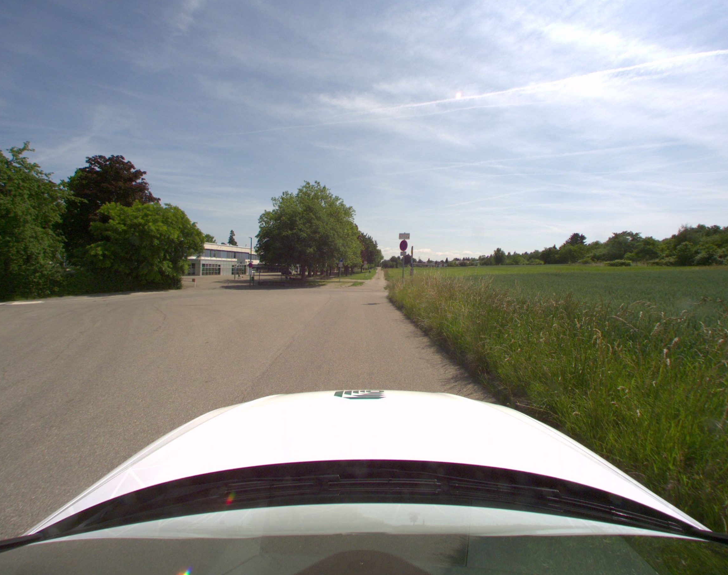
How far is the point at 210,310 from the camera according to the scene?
13.4 metres

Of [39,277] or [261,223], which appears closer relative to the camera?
[39,277]

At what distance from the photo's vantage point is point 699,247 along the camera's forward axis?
60086 millimetres

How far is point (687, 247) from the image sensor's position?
60908 mm

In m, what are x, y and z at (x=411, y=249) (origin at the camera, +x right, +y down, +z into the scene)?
(3.37, -2.66, 21.73)

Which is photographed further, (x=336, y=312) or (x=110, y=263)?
(x=110, y=263)

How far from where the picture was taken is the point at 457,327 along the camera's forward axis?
577 centimetres

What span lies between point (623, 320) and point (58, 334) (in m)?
12.4

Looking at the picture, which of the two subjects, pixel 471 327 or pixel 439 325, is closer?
pixel 471 327

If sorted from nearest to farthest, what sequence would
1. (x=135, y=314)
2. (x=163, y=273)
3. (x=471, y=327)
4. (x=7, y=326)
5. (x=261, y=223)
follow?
1. (x=471, y=327)
2. (x=7, y=326)
3. (x=135, y=314)
4. (x=163, y=273)
5. (x=261, y=223)

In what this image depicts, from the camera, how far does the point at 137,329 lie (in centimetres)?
892

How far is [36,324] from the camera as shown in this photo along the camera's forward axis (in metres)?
10.4

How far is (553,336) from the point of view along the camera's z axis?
3.38 m

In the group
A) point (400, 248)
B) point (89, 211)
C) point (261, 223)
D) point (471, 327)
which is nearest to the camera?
point (471, 327)

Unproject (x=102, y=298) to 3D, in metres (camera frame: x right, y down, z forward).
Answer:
(-21.84, 0.85, 24.88)

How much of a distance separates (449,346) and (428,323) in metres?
1.97

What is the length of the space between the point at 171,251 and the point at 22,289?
1150cm

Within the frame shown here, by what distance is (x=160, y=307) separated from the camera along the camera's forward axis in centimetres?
1555

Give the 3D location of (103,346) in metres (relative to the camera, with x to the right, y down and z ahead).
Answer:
(-5.90, 1.31, 6.81)

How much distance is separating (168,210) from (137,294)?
8973 mm

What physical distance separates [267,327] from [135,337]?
328 cm

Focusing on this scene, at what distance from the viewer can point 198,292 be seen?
31.2 meters

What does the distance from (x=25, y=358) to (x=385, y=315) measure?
8971 millimetres
